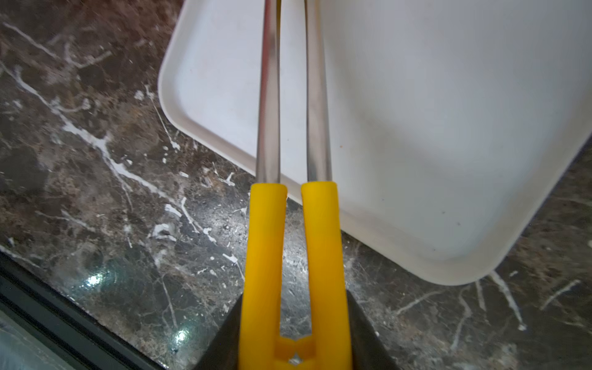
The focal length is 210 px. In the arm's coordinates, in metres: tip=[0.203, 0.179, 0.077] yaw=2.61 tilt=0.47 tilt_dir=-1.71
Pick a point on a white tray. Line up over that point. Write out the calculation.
White tray: at (459, 85)
Where the gripper would land: (296, 302)
Offset right in the image ≈ 0.094 m
Offset up in the image ≈ 0.110 m
Image right, in the arm's axes = (cos(yaw), sin(yaw)) = (cos(2.61), sin(2.61)) = (-0.862, 0.507)
Image up, in the arm's axes = (-sin(yaw), cos(yaw)) = (-0.507, -0.862)
Move = offset right * image right + offset up * image up = 0.094 * (-0.862, 0.507) + 0.110 * (-0.507, -0.862) = (-0.137, -0.047) m
Target = tip + move = (0.203, 0.179) + (-0.137, -0.047) = (0.066, 0.132) m
Distance to move = sqrt((-0.137)^2 + (-0.047)^2) = 0.145 m
Lined up to begin with (within 0.02 m)? 0.145 >= 0.02, so no
